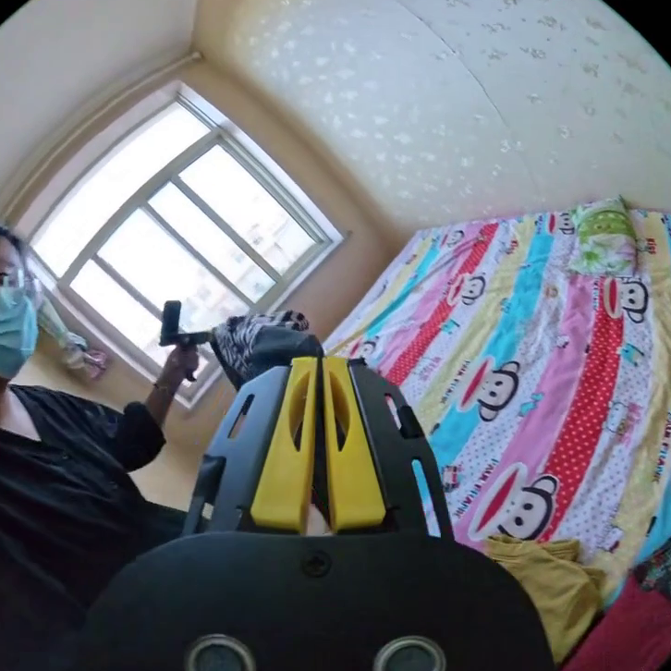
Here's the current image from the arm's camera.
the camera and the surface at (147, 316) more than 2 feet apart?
Yes.

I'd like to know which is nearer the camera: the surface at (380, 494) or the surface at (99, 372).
surface at (380, 494)

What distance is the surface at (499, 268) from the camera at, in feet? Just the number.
3

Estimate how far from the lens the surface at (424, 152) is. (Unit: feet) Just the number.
4

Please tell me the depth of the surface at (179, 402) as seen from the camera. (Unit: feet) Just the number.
5

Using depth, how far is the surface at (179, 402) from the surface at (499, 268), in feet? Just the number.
7

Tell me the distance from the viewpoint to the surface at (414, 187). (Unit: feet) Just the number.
5

